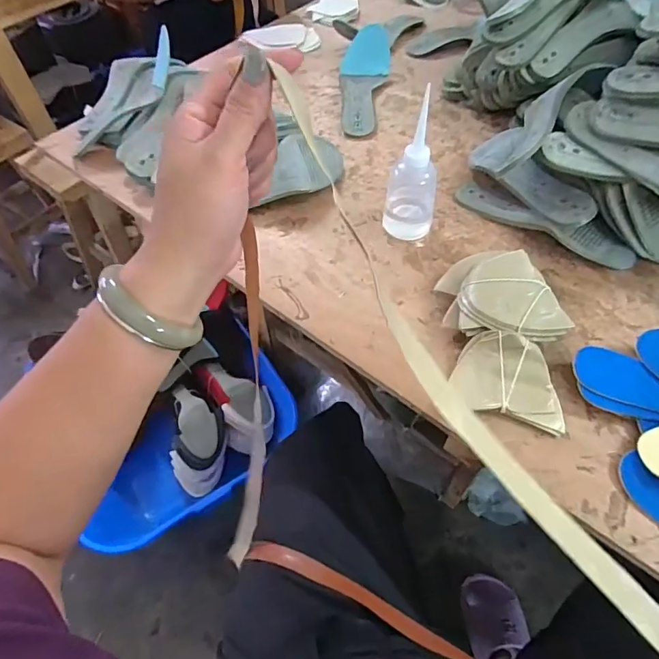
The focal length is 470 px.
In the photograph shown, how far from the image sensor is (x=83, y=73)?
181.5 centimetres

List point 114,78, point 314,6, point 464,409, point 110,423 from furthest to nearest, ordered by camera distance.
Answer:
point 314,6
point 114,78
point 464,409
point 110,423

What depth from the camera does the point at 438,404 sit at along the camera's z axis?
0.316 metres

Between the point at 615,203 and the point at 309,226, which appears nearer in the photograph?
the point at 615,203

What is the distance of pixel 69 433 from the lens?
283 mm

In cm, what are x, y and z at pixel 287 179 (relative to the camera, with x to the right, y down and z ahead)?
(-5.6, -20.0, 62.9)

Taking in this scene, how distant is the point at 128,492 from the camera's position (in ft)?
3.682

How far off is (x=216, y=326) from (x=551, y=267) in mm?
815

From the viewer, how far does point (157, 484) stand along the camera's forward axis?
44.90 inches

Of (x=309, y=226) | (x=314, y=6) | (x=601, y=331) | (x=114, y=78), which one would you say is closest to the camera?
(x=601, y=331)

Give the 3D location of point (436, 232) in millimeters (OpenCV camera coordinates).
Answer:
(144, -130, 635)

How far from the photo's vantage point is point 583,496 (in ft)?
1.403

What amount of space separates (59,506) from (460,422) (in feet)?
0.869

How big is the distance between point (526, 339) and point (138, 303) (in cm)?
37.8

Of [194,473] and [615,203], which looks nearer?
[615,203]

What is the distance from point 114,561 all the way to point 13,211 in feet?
3.821

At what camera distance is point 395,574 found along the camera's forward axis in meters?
0.581

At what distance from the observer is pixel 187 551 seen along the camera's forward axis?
1.043m

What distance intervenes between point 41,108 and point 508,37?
4.263 ft

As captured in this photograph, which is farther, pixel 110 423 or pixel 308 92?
pixel 308 92

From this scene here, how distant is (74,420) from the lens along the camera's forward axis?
282mm

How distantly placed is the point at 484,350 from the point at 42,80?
1915mm

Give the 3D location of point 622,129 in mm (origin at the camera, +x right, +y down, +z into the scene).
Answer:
(333, -227, 534)
